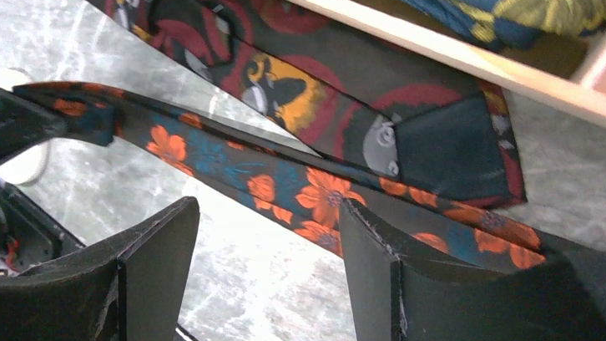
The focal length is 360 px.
lateral move to align with the wooden tray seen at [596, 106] ... 0.110 metres right
jaw tips to the wooden tray forward along the approach axis ... 0.009 metres
